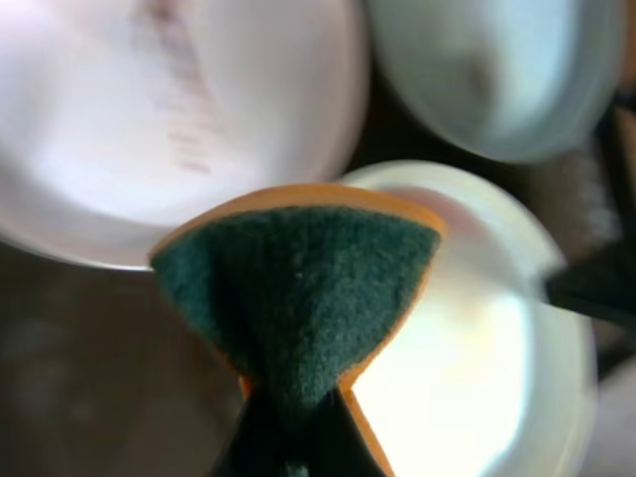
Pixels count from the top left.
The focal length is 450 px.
the sponge @ (x=299, y=284) camera range (metres) = 0.081
farther object (point (x=244, y=299) | point (x=457, y=178)) = point (x=457, y=178)
camera depth of point (x=300, y=176) (metres) = 0.210
nearer item, point (x=224, y=250) vs point (x=110, y=418) = point (x=224, y=250)
